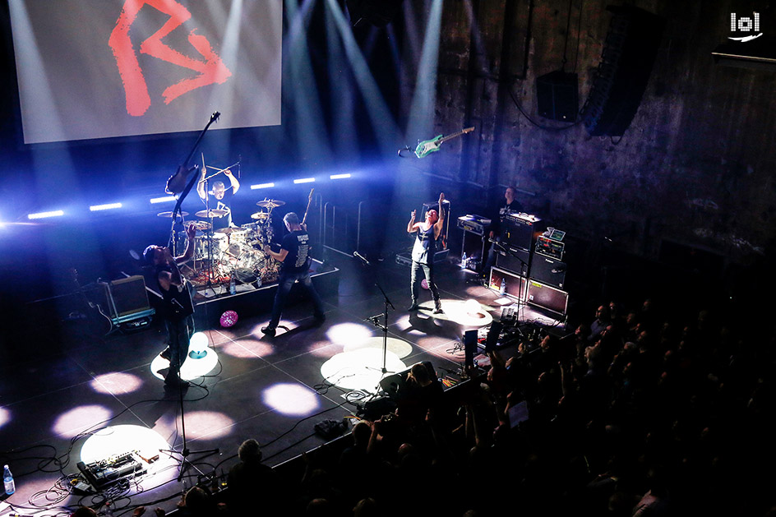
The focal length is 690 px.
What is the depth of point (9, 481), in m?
5.465
